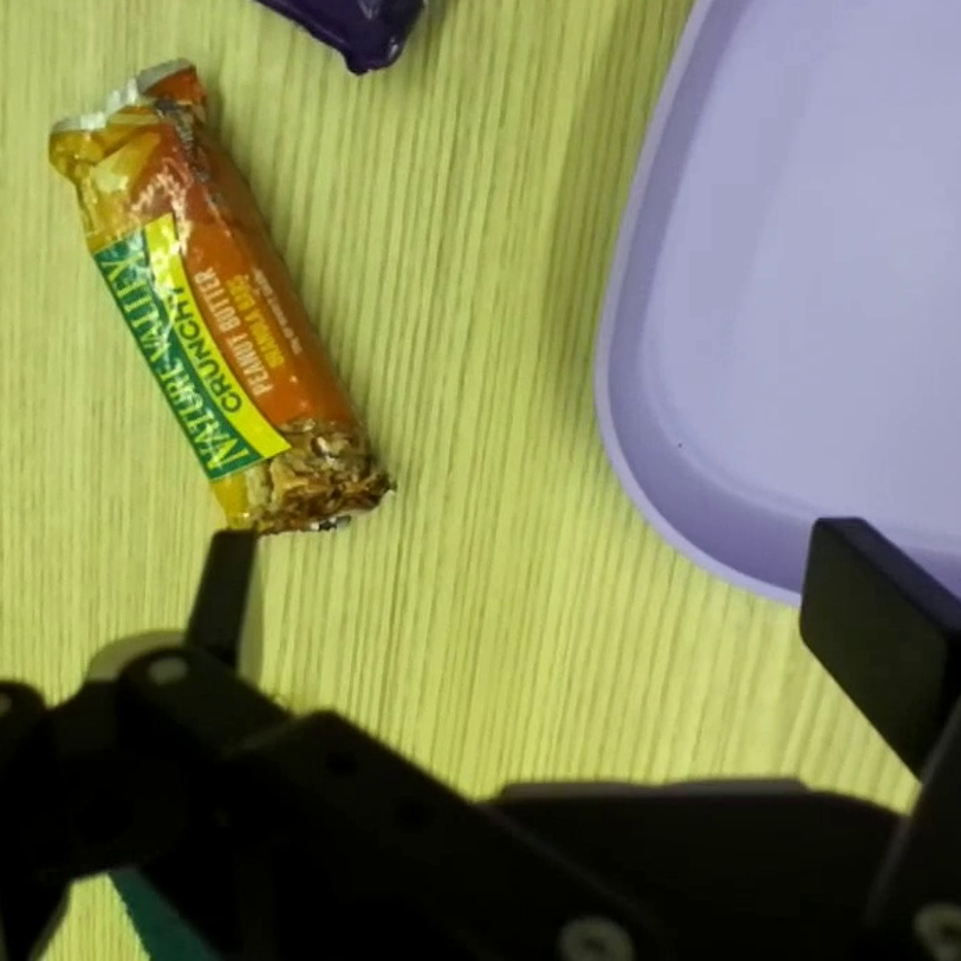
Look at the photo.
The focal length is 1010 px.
> I need the length of the orange-and-green granola bar. [inches]
4.8
> will need to grip the orange-and-green granola bar, how wide is it
[inches]
1.7
> how far apart the orange-and-green granola bar at (237, 325) and the purple plate at (863, 239)
[inches]
6.2
